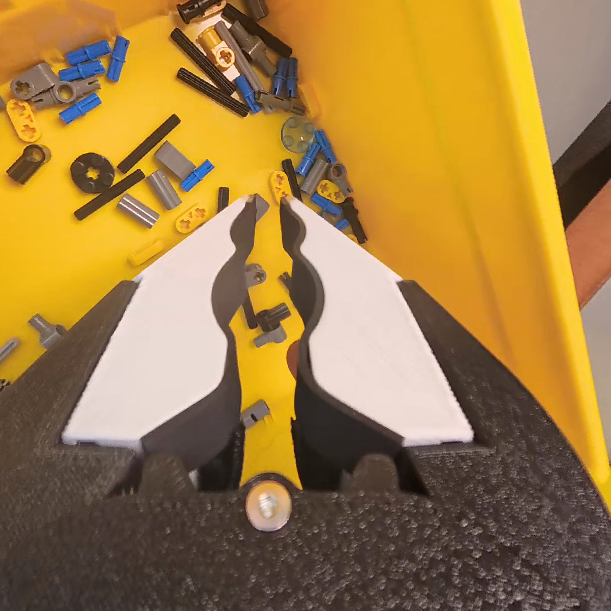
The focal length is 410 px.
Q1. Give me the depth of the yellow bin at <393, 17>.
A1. 10.1 centimeters.

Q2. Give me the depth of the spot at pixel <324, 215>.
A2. 18.8 centimeters.

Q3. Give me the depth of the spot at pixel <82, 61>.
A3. 13.1 centimeters.

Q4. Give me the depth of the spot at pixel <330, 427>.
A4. 7.6 centimeters.

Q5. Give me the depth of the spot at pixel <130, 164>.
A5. 14.9 centimeters.

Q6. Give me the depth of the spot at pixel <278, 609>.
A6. 4.9 centimeters.

